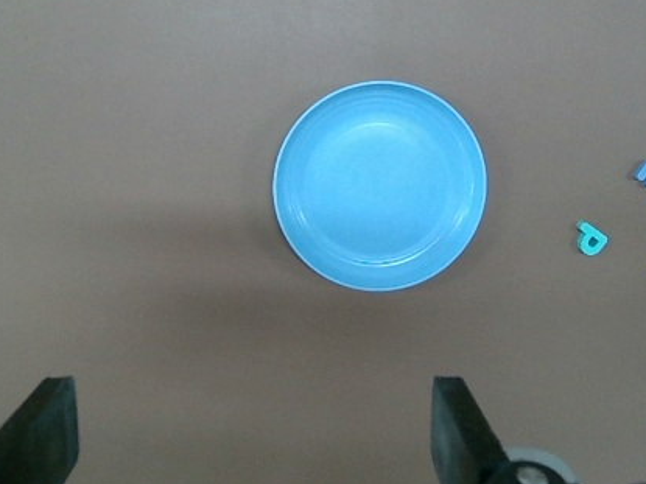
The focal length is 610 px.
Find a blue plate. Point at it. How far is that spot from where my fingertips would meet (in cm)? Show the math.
Where the fingertips would meet: pixel (256, 390), depth ≈ 16.4 cm
Blue plate: pixel (380, 171), depth ≈ 57.5 cm
Forward = object depth - fingertip depth = 57.5 - 16.4 = 41.1 cm
Right of the fingertips ≈ 9.2 cm
Down from the fingertips ≈ -5.3 cm
Straight-line distance = √(forward² + right² + down²) = √(41.1² + 9.2² + (-5.3)²) = 42.4 cm
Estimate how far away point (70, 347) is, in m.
0.599
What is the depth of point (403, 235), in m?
0.581
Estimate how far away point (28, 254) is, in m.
0.588
